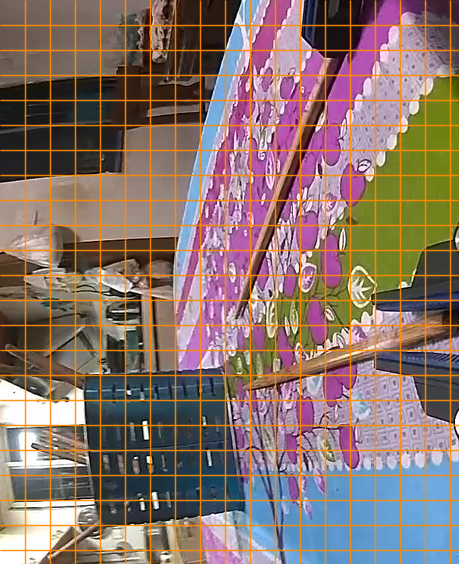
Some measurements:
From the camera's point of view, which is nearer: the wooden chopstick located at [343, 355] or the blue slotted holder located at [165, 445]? the wooden chopstick
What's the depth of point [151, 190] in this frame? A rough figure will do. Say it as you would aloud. one hundred eighty centimetres
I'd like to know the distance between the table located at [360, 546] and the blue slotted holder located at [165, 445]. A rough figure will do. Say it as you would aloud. twenty-four centimetres
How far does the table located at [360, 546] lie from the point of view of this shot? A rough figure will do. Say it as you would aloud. fifteen centimetres
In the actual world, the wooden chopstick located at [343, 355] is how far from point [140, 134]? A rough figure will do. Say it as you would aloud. one hundred ninety-nine centimetres
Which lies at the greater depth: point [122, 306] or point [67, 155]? point [122, 306]
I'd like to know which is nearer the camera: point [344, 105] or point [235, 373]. point [344, 105]
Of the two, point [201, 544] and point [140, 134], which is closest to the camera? point [201, 544]
